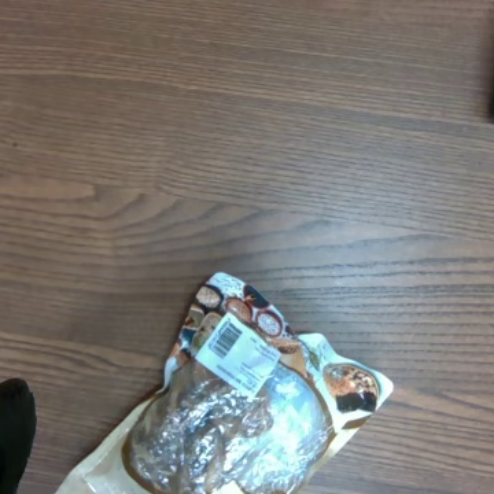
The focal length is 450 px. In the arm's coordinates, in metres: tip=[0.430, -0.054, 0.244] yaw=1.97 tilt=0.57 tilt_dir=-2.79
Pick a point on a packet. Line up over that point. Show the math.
Packet: pixel (262, 404)
Going straight down, the gripper lands at: (251, 331)
Gap right in the picture ~ 0.009 m
Gap up in the picture ~ -0.050 m
Picture right, in the arm's axes = (cos(yaw), sin(yaw)) = (cos(1.97), sin(1.97)) = (-0.389, 0.921)
Picture up, in the arm's axes = (-sin(yaw), cos(yaw)) = (-0.921, -0.389)
Move = gap right * picture right + gap up * picture up = 0.009 * (-0.389, 0.921) + (-0.050) * (-0.921, -0.389) = (0.043, 0.028) m
New position = tip + move = (0.430, -0.054) + (0.043, 0.028) = (0.473, -0.026) m
Length of the move = sqrt(0.043**2 + 0.028**2) = 0.051 m
Lined up to begin with (within 0.02 m)? 0.051 >= 0.02, so no
